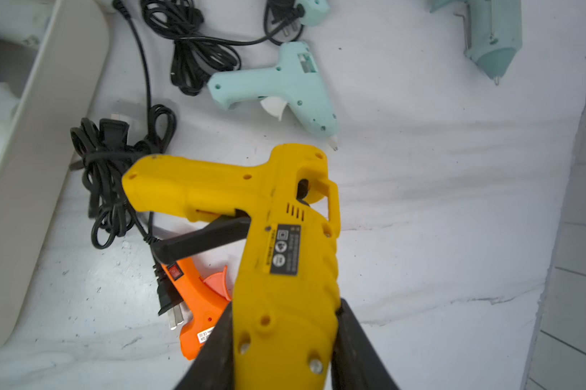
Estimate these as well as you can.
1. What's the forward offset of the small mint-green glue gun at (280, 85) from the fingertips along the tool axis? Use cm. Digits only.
17.9
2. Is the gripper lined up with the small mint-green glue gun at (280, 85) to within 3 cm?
no
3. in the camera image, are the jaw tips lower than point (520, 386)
no
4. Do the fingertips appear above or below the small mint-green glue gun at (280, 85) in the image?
below
